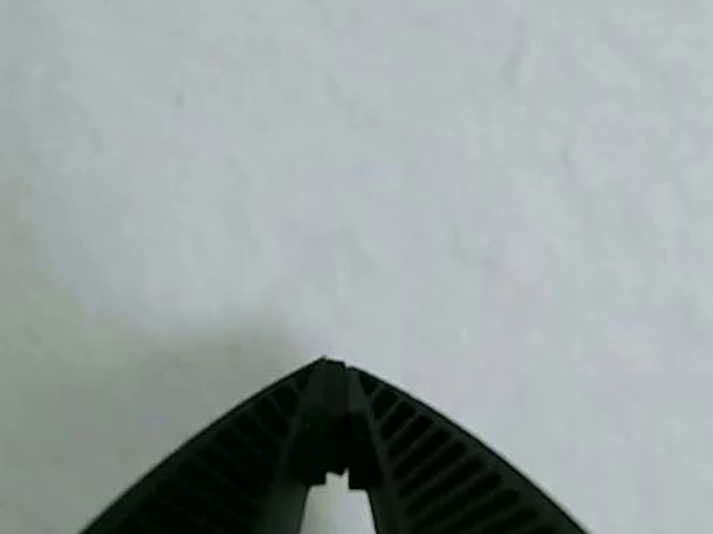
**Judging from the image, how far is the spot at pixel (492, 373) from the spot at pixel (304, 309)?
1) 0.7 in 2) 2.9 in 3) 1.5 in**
3) 1.5 in

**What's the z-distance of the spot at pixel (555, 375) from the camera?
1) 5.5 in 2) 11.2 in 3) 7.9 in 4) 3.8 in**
1) 5.5 in

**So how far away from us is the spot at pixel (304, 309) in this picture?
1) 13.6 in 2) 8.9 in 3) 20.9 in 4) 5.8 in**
4) 5.8 in

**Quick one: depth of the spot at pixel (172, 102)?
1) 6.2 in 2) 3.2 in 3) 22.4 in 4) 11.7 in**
1) 6.2 in

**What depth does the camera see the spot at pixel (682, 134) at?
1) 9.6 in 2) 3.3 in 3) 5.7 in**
3) 5.7 in

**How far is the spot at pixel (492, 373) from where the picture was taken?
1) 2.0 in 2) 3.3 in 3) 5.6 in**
3) 5.6 in

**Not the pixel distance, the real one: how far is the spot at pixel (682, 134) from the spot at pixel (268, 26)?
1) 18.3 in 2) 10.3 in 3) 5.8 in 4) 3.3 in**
4) 3.3 in

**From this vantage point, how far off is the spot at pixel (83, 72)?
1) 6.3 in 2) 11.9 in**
1) 6.3 in

